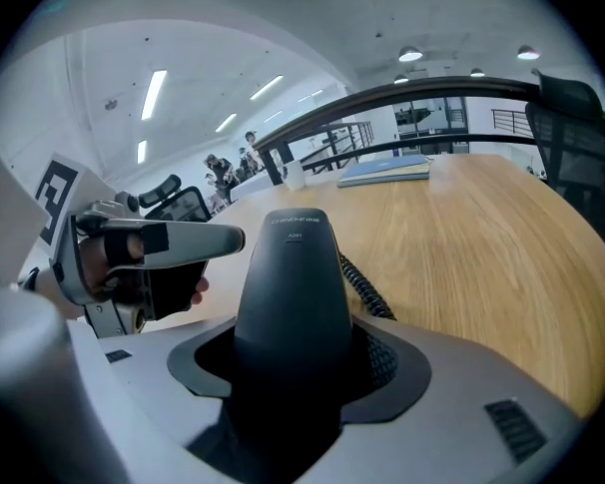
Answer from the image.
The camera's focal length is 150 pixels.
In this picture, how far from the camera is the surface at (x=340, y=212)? 269 mm, roughly.
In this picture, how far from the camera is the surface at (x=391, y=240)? 169 mm, roughly.
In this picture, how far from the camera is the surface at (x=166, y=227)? 79 mm, roughly.
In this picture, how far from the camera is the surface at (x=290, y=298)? 83 mm, roughly.
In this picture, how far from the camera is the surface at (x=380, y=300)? 118 mm, roughly.
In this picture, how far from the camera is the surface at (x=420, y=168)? 242 mm, roughly.
